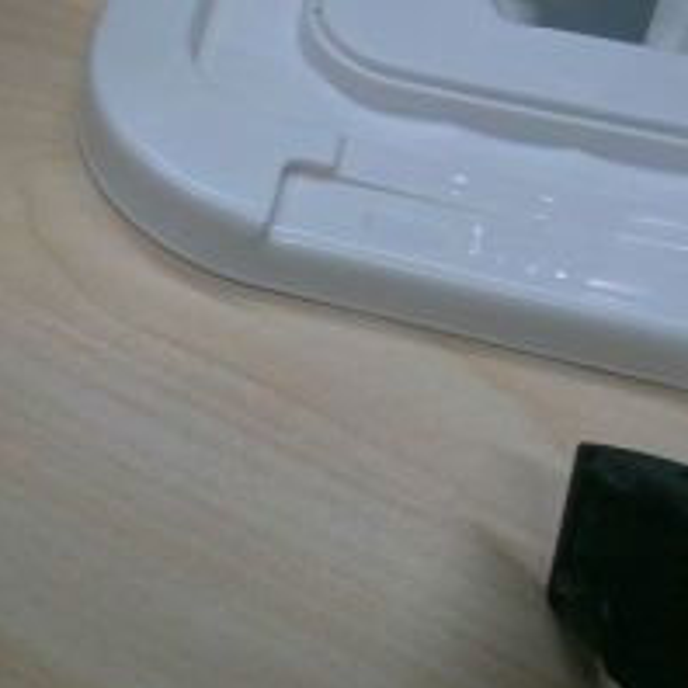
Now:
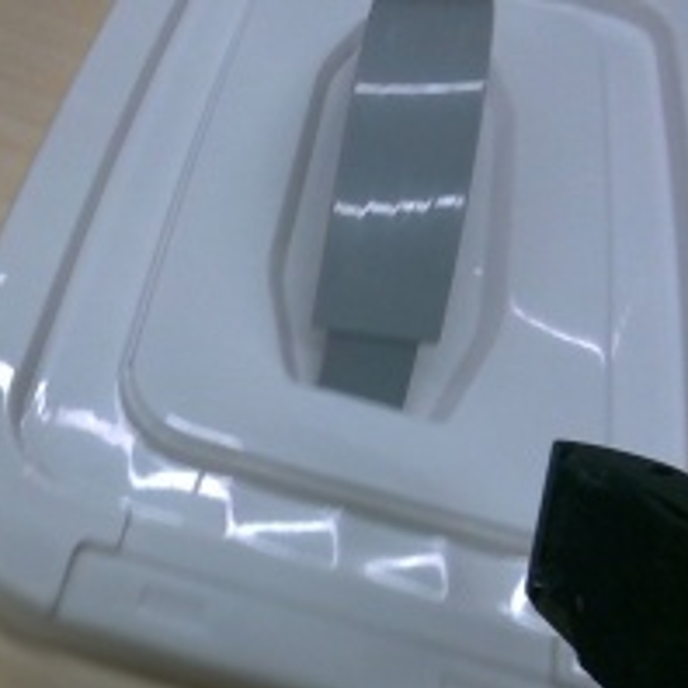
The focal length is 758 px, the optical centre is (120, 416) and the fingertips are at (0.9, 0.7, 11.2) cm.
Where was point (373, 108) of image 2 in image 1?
out of view
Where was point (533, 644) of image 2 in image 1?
out of view
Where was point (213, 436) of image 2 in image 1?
[427, 71]
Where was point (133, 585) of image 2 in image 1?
[355, 210]
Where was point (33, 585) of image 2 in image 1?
[238, 201]
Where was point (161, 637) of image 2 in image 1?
[395, 263]
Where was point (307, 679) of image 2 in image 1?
[577, 304]
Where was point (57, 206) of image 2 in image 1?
out of view
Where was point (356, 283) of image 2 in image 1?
out of view
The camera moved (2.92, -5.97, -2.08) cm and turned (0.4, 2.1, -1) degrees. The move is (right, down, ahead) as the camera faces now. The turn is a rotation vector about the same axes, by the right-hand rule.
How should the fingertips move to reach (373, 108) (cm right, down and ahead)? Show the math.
In image 1: out of view, so can't triangulate
Depth by eye ≈ 14.9 cm
Right of the camera = (x - centre x) * depth / focal length = (373 - 120) * 14.9 / 758 = 5.0 cm
Down from the camera = (y - centre y) * depth / focal length = (108 - 416) * 14.9 / 758 = -6.1 cm
Offset = (right, down, depth) - fingertips = (5.0, -6.1, 14.9) - (0.9, 0.7, 11.2) = (4.1, -6.8, 3.7) cm
Would the fingertips close on that exact spot? no
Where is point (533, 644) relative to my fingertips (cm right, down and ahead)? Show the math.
In image 1: out of view, so can't triangulate
Depth by eye ≈ 13.8 cm
Right of the camera = (x - centre x) * depth / focal length = (533 - 120) * 13.8 / 758 = 7.5 cm
Down from the camera = (y - centre y) * depth / focal length = (644 - 416) * 13.8 / 758 = 4.2 cm
Offset = (right, down, depth) - fingertips = (7.5, 4.2, 13.8) - (0.9, 0.7, 11.2) = (6.6, 3.5, 2.6) cm
Would the fingertips close on that exact spot? no
